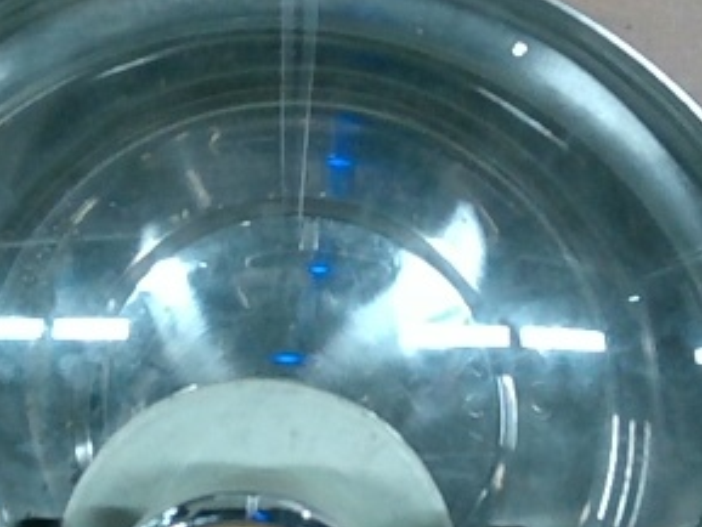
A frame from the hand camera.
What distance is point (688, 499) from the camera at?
0.198 m
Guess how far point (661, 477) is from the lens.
0.200 m
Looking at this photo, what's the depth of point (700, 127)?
0.186 m
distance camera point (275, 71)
0.195 m
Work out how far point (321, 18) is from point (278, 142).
0.028 m
